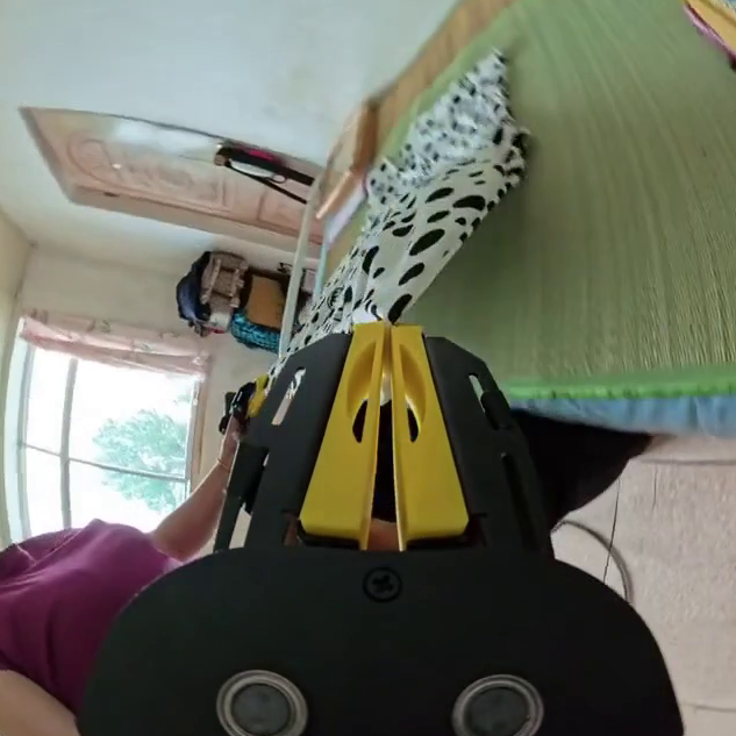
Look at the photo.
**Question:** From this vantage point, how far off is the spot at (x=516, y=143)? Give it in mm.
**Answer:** 320 mm

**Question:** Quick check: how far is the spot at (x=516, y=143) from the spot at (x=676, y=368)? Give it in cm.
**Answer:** 32.4 cm

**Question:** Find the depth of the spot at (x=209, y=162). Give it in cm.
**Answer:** 128.3 cm

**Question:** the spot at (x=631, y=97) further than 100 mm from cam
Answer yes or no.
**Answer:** yes

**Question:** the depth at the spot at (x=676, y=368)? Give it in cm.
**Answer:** 17.1 cm

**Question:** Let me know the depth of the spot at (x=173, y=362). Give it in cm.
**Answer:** 266.6 cm

